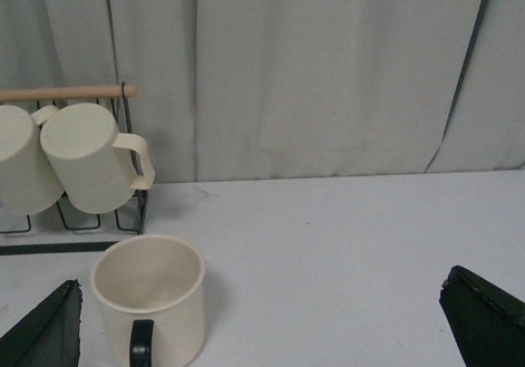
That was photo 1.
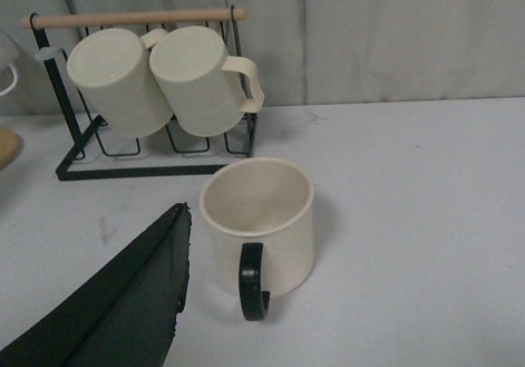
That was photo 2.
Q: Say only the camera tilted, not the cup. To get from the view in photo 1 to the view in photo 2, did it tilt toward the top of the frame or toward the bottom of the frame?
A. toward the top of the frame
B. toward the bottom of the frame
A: B
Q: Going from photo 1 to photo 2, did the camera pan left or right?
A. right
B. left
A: B
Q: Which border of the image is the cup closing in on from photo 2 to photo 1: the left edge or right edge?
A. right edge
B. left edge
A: B
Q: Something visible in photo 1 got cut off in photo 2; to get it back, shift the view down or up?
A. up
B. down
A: A
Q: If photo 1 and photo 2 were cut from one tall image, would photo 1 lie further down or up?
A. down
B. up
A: B
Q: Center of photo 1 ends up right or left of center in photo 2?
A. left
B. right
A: B
